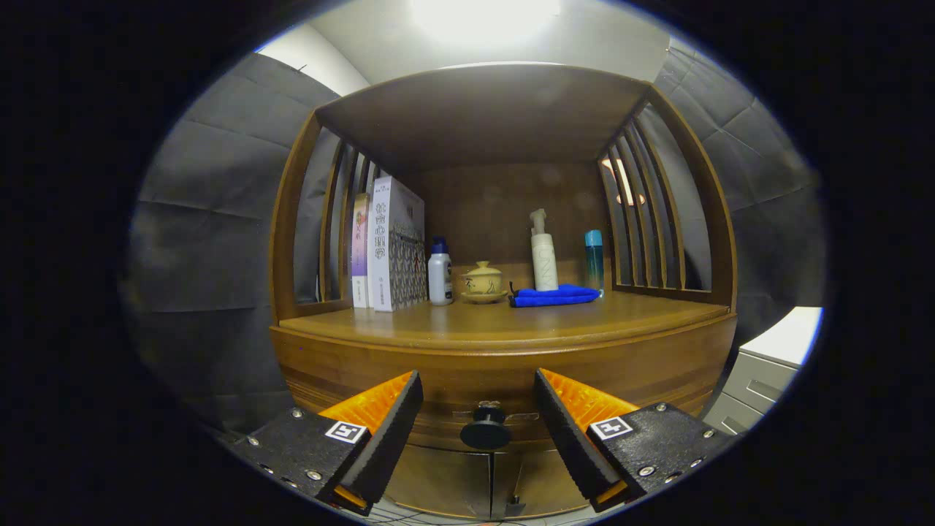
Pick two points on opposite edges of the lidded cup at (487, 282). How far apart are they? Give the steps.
Actual size ≈ 7.0 cm
Edges: (462, 282), (502, 282)
Size in pixels = 502 - 462 = 40 px
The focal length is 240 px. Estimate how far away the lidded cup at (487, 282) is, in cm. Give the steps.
Distance from the camera = focal length × actual size / size in pixels = 240 × 7.0 / 40 = 42.0 cm
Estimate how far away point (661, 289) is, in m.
0.287
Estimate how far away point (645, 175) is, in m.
0.286
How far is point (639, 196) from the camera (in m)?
0.328
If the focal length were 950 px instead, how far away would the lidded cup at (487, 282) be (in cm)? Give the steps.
Distance from the camera = focal length × actual size / size in pixels = 950 × 7.0 / 40 = 166.2 cm
